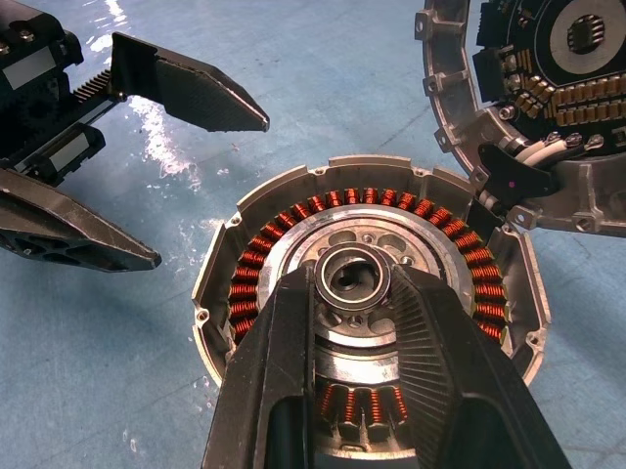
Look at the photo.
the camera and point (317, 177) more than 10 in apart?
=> No.
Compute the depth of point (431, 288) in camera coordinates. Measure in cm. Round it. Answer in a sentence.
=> From the viewpoint of this photo, point (431, 288) is 8 cm away.
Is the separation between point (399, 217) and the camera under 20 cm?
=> Yes.
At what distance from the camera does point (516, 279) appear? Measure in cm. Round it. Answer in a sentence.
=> Point (516, 279) has a depth from the camera of 10 cm.
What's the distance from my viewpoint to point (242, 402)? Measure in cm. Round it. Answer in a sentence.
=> In camera coordinates, point (242, 402) has a depth of 6 cm.
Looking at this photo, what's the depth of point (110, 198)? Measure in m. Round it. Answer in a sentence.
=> Point (110, 198) appears at a camera distance of 0.20 m.
